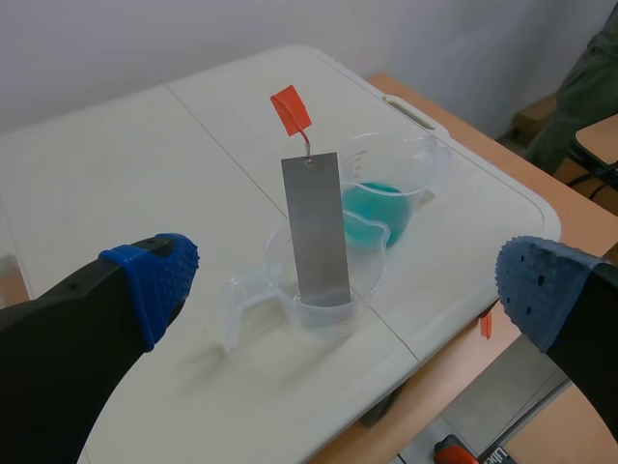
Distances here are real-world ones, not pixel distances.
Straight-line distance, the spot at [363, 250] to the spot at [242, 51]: 0.581 metres.
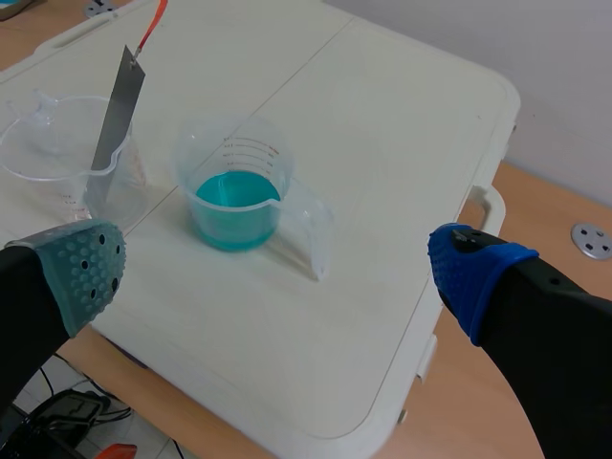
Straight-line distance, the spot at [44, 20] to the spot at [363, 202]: 0.894 metres.
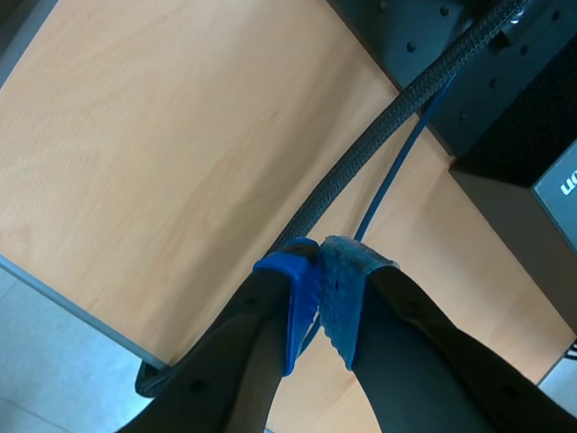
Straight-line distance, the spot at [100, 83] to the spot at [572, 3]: 0.303 metres.
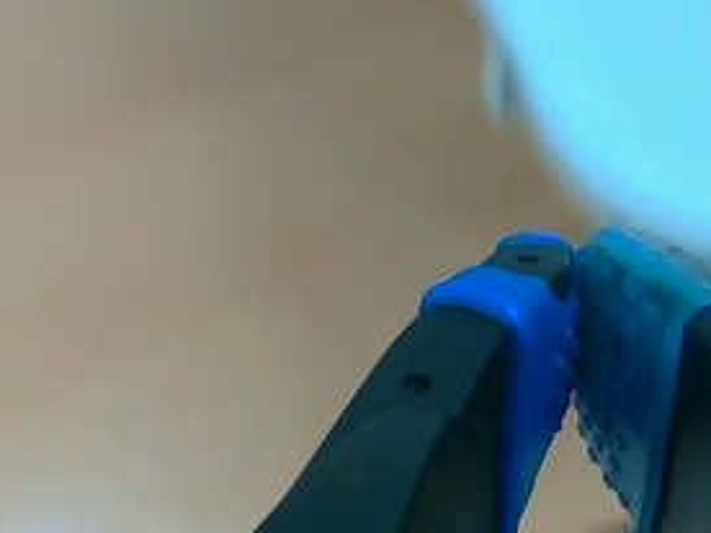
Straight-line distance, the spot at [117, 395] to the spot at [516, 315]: 0.405 metres.
